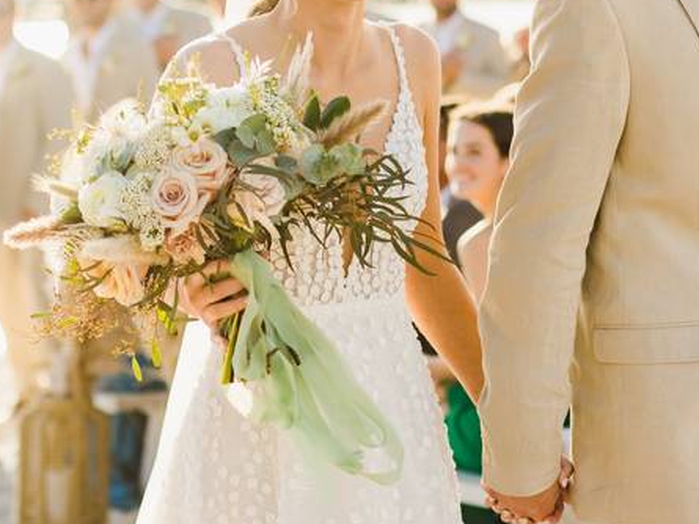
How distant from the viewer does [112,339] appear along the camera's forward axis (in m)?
8.71

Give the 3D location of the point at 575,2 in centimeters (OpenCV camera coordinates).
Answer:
(42, -48, 342)

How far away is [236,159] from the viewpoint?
3.34 meters

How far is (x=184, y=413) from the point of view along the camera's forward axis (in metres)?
3.86

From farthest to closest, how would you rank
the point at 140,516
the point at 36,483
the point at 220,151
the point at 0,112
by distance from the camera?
the point at 0,112
the point at 36,483
the point at 140,516
the point at 220,151

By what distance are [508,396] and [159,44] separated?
25.7 ft

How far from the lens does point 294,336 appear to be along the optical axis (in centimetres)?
348

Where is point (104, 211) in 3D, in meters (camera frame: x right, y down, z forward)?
(-0.43, -0.09, 3.32)

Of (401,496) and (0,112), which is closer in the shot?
(401,496)

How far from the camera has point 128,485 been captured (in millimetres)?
8553

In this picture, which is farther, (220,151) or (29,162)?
(29,162)

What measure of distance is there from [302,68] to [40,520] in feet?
16.5

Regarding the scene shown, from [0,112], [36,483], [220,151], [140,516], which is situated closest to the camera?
[220,151]

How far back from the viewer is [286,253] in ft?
11.5

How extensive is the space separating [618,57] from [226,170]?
2.46 feet

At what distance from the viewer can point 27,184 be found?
11.0 metres

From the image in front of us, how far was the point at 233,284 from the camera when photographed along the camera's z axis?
11.5 feet

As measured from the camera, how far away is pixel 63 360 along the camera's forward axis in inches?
325

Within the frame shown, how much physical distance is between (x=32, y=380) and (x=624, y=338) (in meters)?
8.03

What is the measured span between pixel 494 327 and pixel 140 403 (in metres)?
5.12

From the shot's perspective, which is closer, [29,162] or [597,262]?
[597,262]

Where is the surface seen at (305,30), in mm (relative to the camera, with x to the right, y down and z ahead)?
(-92, -487, 3902)

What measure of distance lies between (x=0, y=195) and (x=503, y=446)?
26.0 ft
